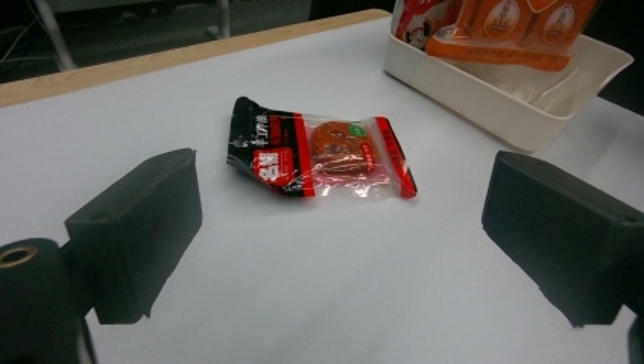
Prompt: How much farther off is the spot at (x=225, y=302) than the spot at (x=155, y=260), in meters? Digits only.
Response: 0.127

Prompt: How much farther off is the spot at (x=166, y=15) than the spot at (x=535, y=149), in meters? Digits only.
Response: 1.539

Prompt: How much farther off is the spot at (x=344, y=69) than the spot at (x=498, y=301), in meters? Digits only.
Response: 0.201

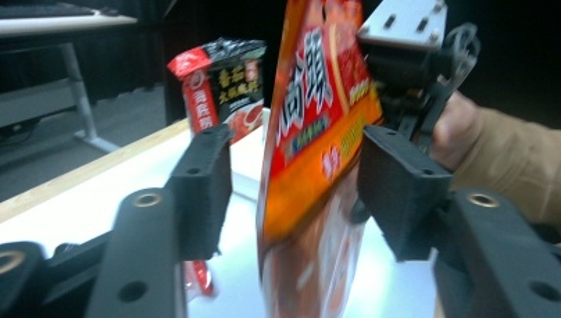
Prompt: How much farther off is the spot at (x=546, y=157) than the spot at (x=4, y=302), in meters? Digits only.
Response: 0.316

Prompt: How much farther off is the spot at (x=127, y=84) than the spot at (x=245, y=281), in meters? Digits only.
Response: 1.969

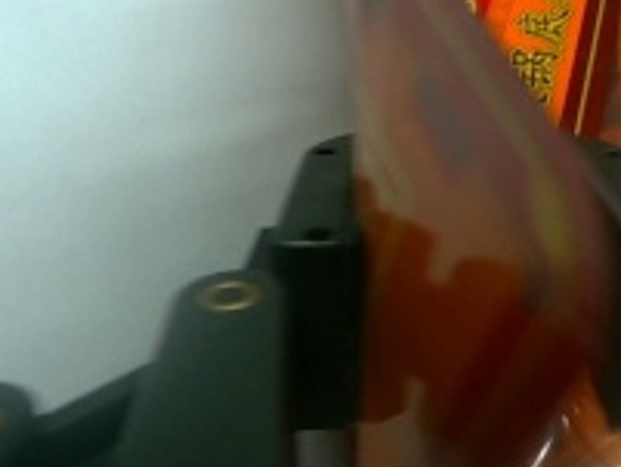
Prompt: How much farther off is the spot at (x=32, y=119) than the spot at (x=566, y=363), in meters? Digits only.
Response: 0.043

